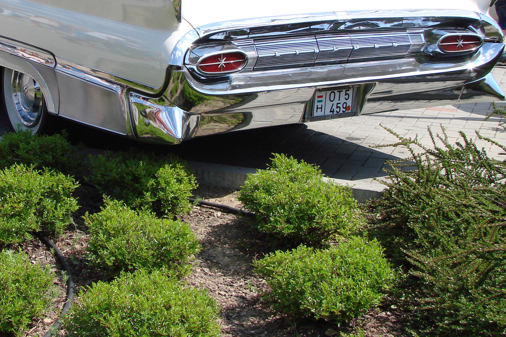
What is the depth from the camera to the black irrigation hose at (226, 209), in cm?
364.1
